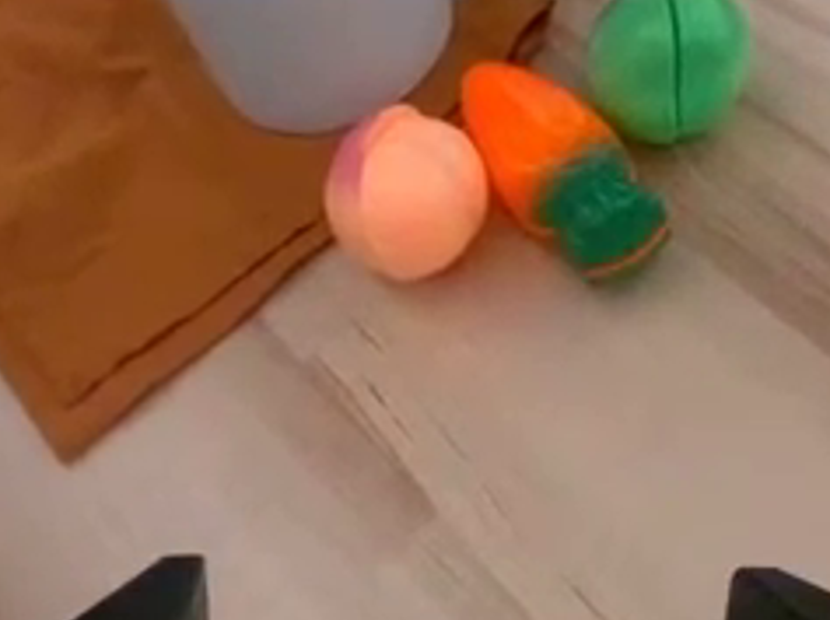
Q: Sliding the peach-coloured ball at (407, 183) straight sideways in the image until it meets the green ball at (674, 40), which direction would it travel: left or right?
A: right
Q: Could the gripper sweep through the whole left half of the photo and hit the green ball at (674, 40)?
A: no
